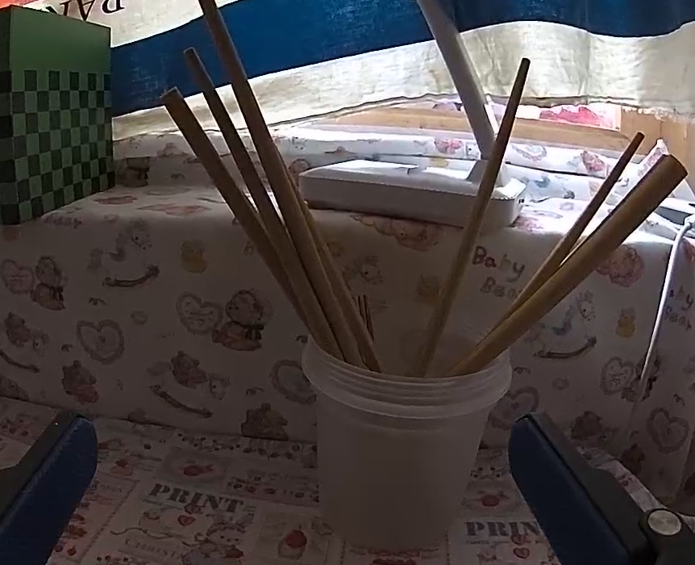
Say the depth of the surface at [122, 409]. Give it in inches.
11.9 in
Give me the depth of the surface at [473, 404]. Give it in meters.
0.192 m
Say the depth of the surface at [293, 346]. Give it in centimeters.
28.4 cm
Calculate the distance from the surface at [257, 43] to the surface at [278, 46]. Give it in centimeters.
1.6 cm
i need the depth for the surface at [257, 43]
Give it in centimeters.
33.7 cm
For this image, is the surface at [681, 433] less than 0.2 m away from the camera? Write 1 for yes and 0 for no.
0
